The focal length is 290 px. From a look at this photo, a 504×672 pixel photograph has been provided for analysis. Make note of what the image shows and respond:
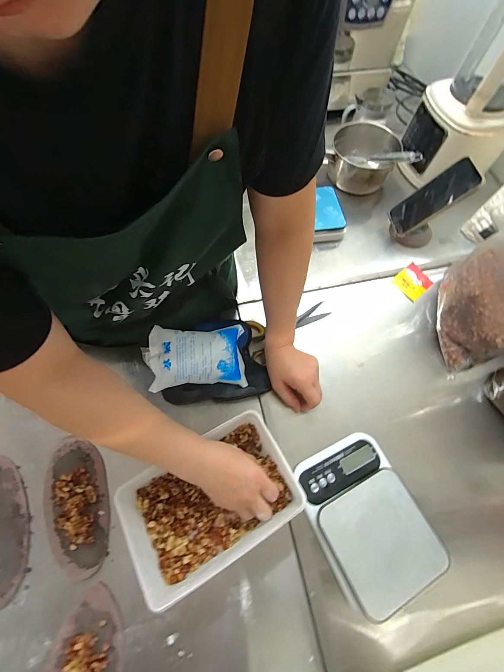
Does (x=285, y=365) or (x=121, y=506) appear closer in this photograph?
(x=121, y=506)

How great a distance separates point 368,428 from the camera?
1.581 ft

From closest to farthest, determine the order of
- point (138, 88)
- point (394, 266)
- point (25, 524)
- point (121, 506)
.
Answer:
point (138, 88)
point (121, 506)
point (25, 524)
point (394, 266)

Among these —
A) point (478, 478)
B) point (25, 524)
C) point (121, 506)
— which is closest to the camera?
point (121, 506)

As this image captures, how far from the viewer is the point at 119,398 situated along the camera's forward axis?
330mm

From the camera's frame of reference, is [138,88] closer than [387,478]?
Yes

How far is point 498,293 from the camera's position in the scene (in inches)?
20.46

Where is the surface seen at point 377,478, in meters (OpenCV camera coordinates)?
(0.188, 0.213, 0.437)

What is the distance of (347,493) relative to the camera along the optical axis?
1.395 ft

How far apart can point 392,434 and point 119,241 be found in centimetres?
48.6

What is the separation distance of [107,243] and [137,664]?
501mm

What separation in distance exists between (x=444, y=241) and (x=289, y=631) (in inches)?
30.53

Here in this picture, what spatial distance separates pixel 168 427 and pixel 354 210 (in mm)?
652

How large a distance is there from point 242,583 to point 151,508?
16.1 cm

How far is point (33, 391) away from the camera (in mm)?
270

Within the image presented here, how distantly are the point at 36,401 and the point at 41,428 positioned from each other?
27.5cm

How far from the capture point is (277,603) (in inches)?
15.40

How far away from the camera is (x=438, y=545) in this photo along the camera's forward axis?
1.277ft

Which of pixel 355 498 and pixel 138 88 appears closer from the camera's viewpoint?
pixel 138 88

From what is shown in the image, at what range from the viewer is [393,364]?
553mm

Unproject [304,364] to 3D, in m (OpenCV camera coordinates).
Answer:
(0.086, 0.046, 0.476)

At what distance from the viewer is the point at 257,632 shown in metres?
0.378

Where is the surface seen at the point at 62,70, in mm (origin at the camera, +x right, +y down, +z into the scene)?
(-103, -145, 159)
